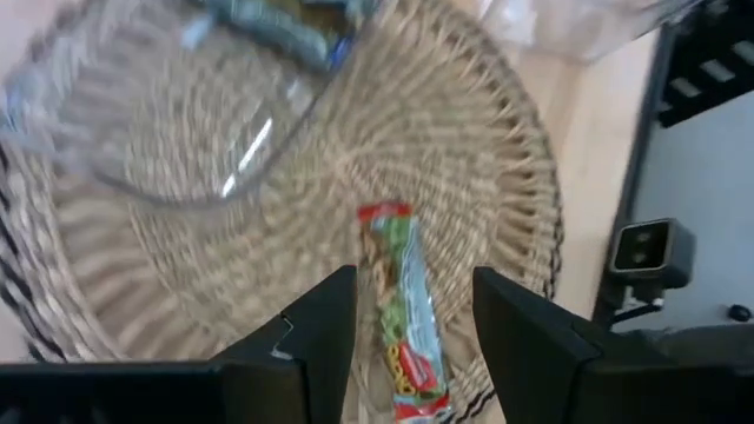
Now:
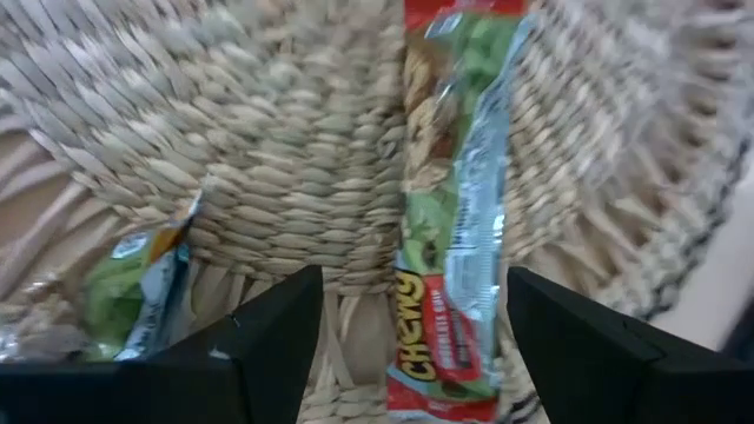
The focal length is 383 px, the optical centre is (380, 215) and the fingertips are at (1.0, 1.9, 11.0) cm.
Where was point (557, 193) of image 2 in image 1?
[460, 279]
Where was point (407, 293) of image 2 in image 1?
[392, 354]
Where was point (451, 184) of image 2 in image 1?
[400, 295]
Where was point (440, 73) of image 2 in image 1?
[382, 244]
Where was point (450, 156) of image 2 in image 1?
[396, 282]
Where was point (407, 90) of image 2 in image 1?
[368, 255]
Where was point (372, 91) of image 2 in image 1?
[352, 256]
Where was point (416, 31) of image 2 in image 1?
[366, 224]
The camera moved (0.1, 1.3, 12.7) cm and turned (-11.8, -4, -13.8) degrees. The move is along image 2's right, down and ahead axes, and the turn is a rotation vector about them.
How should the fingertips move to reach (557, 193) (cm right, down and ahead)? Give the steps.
In image 1: (460, 279)
Lens distortion: small
With the camera's turn undone = (460, 279) rotated by (11.8, 4, 13.8) degrees = (478, 221)
Parallax in x = 478 - 557 = -79 px
Pixels from centre = 478 - 380 = 98 px
Depth = (focal length × move right - pixels from centre × move ahead) / parallax = (383 × 0.1 - 98 × 12.7) / (-79) = (38.3 - 1244.6) / (-79) = -1206.3 / (-79) = 15.3 cm
Right of the camera = (x - centre x) × depth / focal length = (557 - 380) × 15.3 / 383 = 7.1 cm
Down from the camera = (y - centre y) × depth / focal length = (193 - 215) × 15.3 / 383 = -0.9 cm
From the fingertips = (right, down, depth) - fingertips = (7.1, -0.9, 15.3) - (1.0, 1.9, 11.0) = (6.1, -2.8, 4.3) cm
Between the fingers? no
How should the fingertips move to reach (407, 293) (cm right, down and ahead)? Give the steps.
In image 1: (392, 354)
Lens distortion: small
With the camera's turn undone = (392, 354) rotated by (11.8, 4, 13.8) degrees = (395, 273)
Parallax in y = 273 - 293 = -20 px
Pixels from centre = 273 - 215 = 58 px
Depth = (focal length × move down - pixels from centre × move ahead) / parallax = (383 × 1.3 - 58 × 12.7) / (-20) = (497.9 - 736.6) / (-20) = -238.7 / (-20) = 11.9 cm
Right of the camera = (x - centre x) × depth / focal length = (407 - 380) × 11.9 / 383 = 0.8 cm
Down from the camera = (y - centre y) × depth / focal length = (293 - 215) × 11.9 / 383 = 2.4 cm
From the fingertips = (right, down, depth) - fingertips = (0.8, 2.4, 11.9) - (1.0, 1.9, 11.0) = (-0.2, 0.5, 0.9) cm
Between the fingers? maybe
